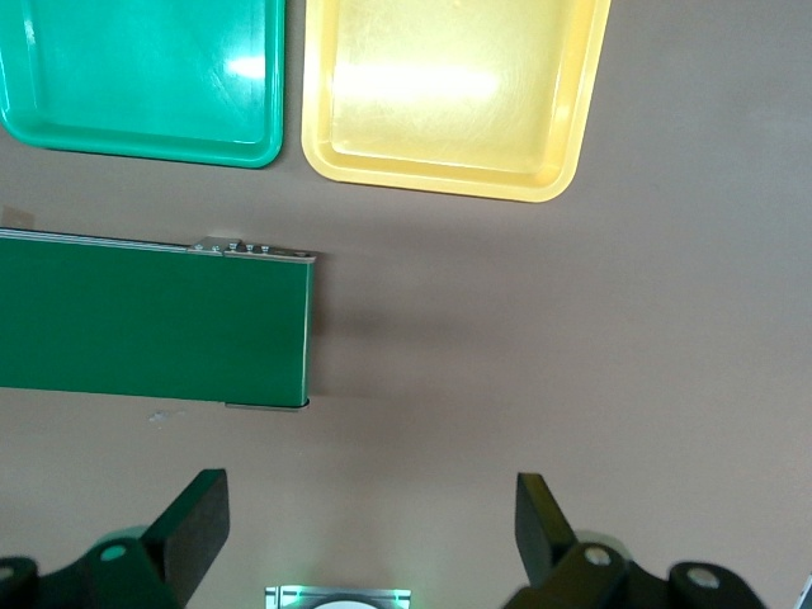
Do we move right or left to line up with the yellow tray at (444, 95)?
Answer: right
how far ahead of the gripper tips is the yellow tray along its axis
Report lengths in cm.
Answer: 33.7
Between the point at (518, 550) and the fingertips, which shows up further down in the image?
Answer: the point at (518, 550)
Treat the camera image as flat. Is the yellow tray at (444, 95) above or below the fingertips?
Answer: above
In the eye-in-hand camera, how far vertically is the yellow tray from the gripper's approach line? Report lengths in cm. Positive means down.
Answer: -22.6
